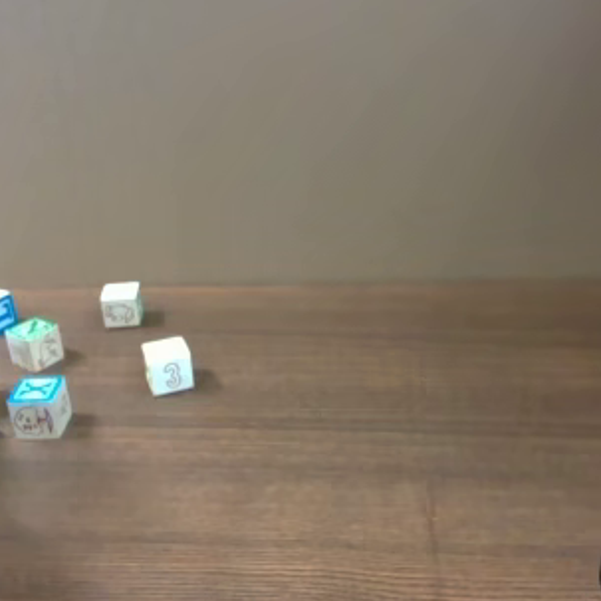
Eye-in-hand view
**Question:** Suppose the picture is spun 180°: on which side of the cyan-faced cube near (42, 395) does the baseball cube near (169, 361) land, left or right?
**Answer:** left

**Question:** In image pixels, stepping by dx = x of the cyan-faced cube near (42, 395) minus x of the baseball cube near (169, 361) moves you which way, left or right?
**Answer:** left

